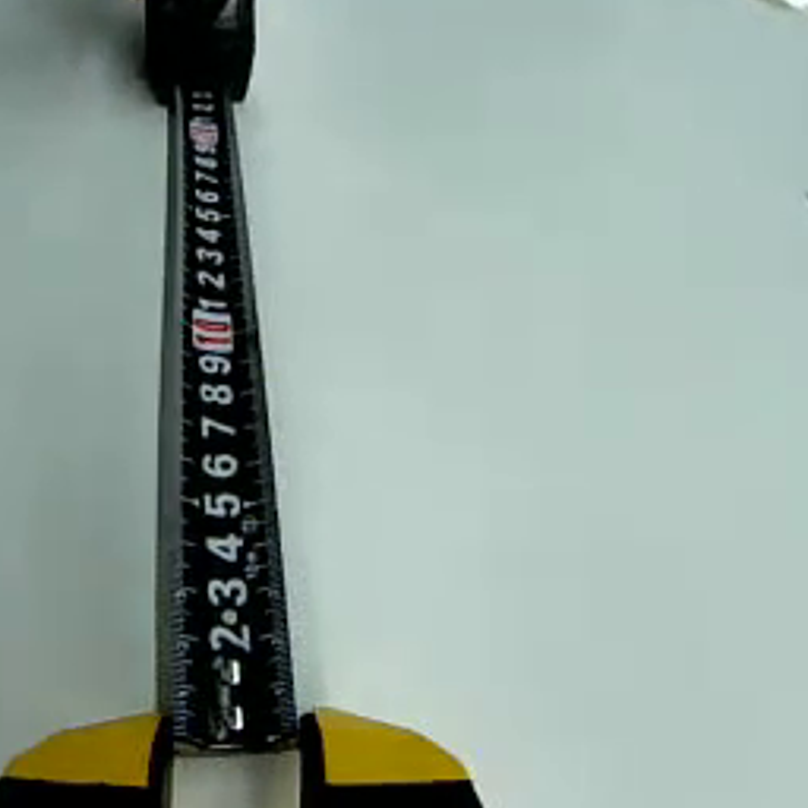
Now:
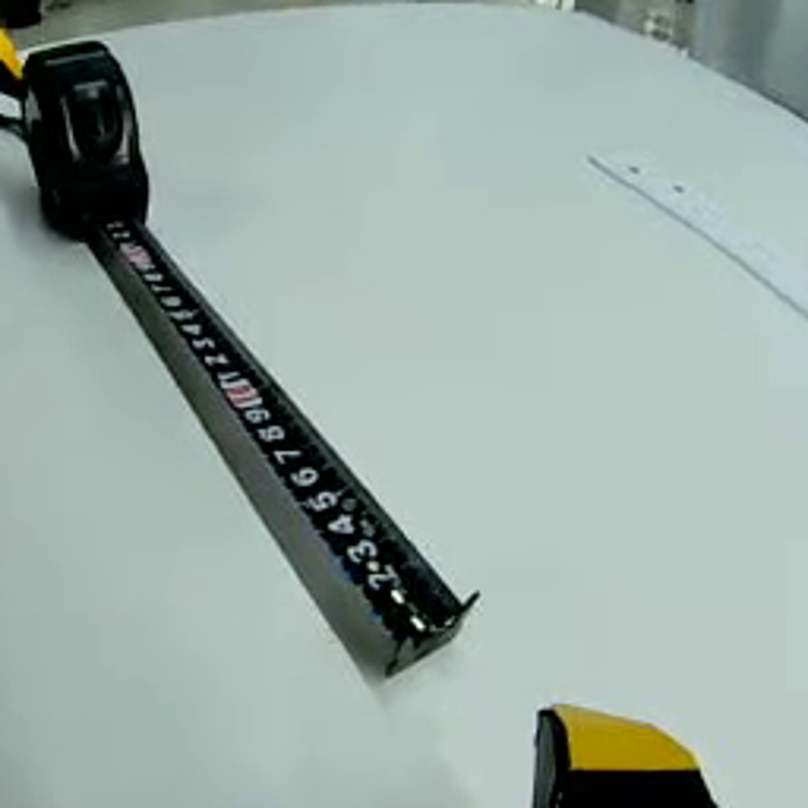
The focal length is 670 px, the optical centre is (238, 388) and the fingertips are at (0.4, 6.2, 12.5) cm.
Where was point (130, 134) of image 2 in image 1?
out of view
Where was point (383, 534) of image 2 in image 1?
[264, 584]
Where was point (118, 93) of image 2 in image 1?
out of view
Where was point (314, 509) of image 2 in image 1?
[203, 512]
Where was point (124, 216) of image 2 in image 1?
[215, 86]
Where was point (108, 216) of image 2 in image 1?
[195, 82]
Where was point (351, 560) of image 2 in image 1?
[209, 595]
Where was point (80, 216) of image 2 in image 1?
[165, 76]
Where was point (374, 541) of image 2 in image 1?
[248, 586]
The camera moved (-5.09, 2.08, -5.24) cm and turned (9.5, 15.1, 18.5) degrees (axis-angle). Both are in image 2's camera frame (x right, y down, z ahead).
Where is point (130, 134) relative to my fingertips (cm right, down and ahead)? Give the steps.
In image 1: out of view, so can't triangulate
Depth: about 29.0 cm
Right of the camera: about -4.9 cm
Down from the camera: about -11.7 cm
From the fingertips = (right, down, depth) - fingertips = (-4.9, -11.7, 29.0) - (0.4, 6.2, 12.5) = (-5.3, -17.9, 16.5) cm
Between the fingers? no
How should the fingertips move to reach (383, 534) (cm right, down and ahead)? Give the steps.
In image 1: (264, 584)
Lens distortion: small
With the camera's turn undone = (264, 584) rotated by (-9.5, -15.1, -18.5) degrees = (169, 723)
Disparity in x = 169 - 383 = -214 px
Pixels from centre = 169 - 238 = -69 px
Depth = (focal length * move right - pixels from centre * move ahead) / disparity = (670 * (-5.09) - (-69) * (-5.24)) / (-214) = (-3410.3 - 361.56) / (-214) = -3771.86 / (-214) = 17.6 cm
Right of the camera: about 3.9 cm
Down from the camera: about 4.0 cm
From the fingertips = (right, down, depth) - fingertips = (3.9, 4.0, 17.6) - (0.4, 6.2, 12.5) = (3.5, -2.2, 5.1) cm
Between the fingers? no
